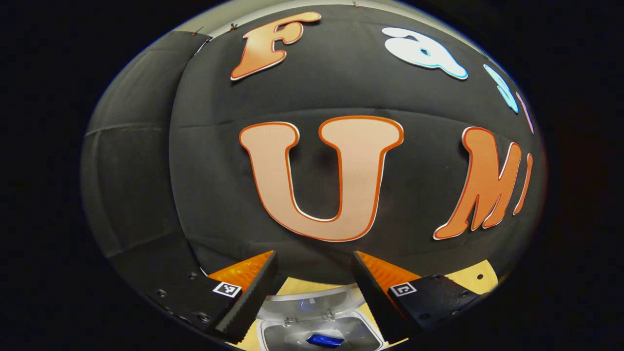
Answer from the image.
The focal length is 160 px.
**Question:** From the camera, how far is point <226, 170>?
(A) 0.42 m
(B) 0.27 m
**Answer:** (A)

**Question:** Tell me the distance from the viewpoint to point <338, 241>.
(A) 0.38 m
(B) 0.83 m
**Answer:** (A)

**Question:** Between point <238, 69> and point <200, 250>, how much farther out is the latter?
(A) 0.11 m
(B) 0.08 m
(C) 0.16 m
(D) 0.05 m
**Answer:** (A)

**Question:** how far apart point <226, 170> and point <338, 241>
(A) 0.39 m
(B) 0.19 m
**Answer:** (A)

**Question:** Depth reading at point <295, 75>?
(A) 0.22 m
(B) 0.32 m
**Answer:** (B)

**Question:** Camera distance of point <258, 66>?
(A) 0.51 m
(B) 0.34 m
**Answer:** (B)

